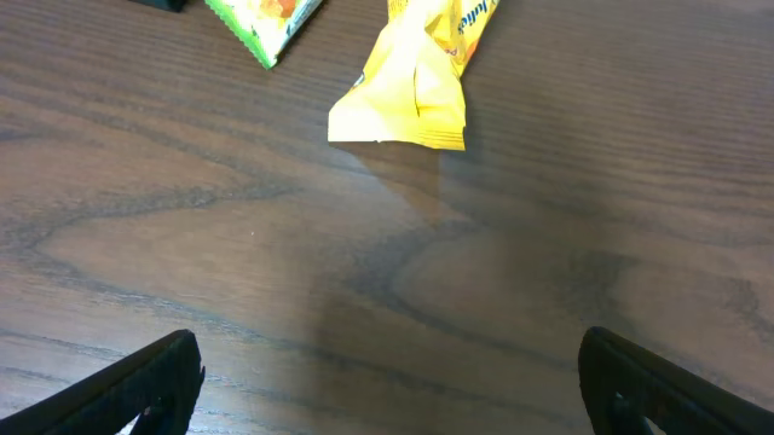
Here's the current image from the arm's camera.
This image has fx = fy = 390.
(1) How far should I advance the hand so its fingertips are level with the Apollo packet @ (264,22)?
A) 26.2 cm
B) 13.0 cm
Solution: B
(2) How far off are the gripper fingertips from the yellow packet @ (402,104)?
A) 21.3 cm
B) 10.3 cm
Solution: B
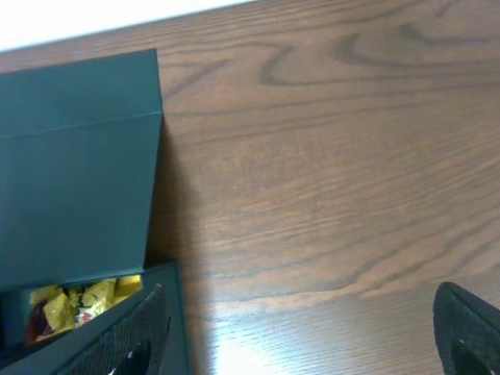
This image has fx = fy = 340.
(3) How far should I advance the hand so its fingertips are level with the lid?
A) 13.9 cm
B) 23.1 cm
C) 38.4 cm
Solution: B
